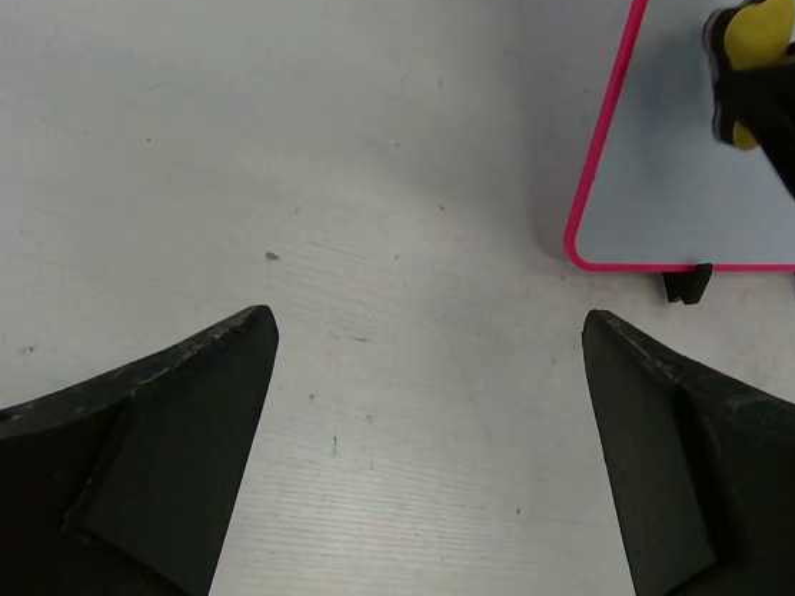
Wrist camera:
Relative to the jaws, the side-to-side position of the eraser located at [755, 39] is 15.0 centimetres right.
